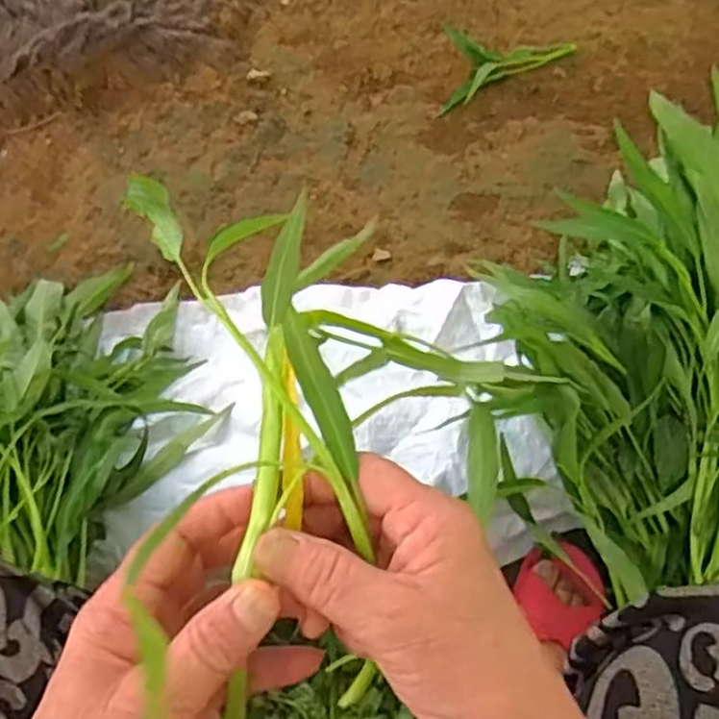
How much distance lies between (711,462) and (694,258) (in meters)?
0.181

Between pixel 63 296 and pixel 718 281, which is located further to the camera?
pixel 63 296

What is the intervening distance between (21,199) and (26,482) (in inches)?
19.98

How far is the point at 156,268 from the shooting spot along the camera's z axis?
37.10 inches

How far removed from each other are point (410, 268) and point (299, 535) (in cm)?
71.1

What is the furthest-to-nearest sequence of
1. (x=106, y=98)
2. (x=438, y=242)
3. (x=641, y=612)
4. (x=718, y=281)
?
(x=106, y=98) > (x=438, y=242) > (x=718, y=281) > (x=641, y=612)

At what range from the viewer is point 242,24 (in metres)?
1.178

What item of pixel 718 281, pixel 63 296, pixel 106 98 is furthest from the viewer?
pixel 106 98

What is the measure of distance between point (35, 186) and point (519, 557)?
2.541ft

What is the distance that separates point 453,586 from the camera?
0.262 metres

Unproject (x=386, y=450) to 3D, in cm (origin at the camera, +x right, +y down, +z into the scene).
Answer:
(2.6, 8.6, 72.1)

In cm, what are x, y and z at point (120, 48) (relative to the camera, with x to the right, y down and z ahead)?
(-34.8, -45.3, 110.9)

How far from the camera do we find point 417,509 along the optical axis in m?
0.281

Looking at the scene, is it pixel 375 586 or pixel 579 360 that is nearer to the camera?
pixel 375 586

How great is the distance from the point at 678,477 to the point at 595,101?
63.5 cm

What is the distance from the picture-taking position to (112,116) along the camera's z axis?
1.076 metres

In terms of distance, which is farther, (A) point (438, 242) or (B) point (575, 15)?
(B) point (575, 15)

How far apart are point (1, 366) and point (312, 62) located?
2.229 ft

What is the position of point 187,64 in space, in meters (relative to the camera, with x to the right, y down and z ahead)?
(-0.256, -0.439, 1.134)

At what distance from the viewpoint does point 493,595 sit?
0.856 ft

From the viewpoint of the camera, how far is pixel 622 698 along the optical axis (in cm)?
34.2

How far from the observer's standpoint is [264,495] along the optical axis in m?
0.291

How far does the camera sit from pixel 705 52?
1129 mm
